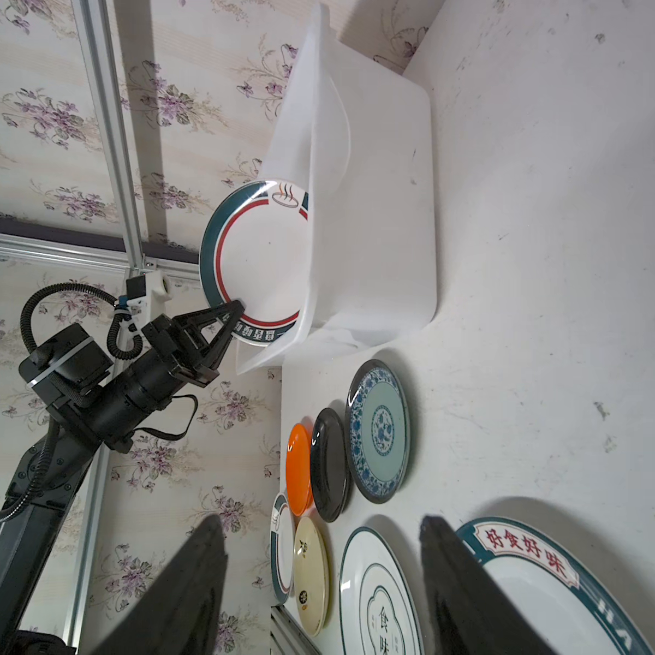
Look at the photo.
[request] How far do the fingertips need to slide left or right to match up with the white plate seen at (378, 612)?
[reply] 7.0 cm right.
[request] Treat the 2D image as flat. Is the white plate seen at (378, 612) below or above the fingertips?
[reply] Below.
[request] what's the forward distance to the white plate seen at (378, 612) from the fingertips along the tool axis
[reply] About 17.3 cm.
